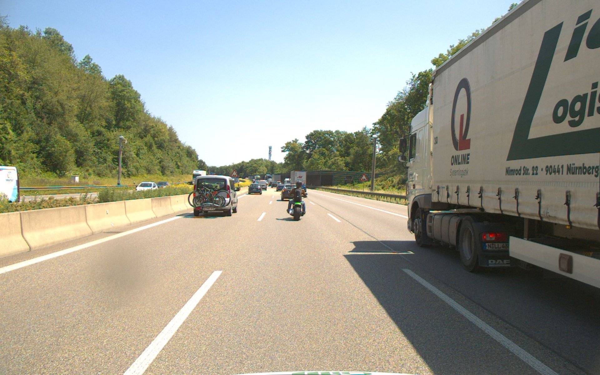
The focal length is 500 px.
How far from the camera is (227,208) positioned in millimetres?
22472

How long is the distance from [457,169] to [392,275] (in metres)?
2.72

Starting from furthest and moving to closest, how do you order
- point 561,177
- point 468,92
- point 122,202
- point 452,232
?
point 122,202, point 452,232, point 468,92, point 561,177

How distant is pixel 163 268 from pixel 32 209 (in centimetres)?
582

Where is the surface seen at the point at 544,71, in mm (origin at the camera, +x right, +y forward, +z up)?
(3139, 6602, 1415)

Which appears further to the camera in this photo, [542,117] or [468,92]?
[468,92]

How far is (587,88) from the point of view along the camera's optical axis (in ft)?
18.5

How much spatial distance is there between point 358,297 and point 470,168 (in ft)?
12.2

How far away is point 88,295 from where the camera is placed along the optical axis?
6852 millimetres

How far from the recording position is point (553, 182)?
6396 millimetres

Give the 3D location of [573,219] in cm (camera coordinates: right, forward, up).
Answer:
(314, 589, -39)

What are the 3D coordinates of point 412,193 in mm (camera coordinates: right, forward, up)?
(2902, 13672, -232)

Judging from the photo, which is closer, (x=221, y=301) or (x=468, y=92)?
(x=221, y=301)

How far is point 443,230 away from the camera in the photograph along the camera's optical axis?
436 inches

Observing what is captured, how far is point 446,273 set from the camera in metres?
8.85

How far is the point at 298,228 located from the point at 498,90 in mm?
10587

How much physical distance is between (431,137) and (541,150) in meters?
5.42

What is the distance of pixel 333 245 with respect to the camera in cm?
1282

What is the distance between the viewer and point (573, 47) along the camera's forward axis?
5.91 metres

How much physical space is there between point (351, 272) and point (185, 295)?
3152mm

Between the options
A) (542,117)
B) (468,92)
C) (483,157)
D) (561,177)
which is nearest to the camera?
(561,177)

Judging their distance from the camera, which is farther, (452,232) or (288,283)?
(452,232)

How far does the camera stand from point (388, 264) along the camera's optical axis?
984 cm
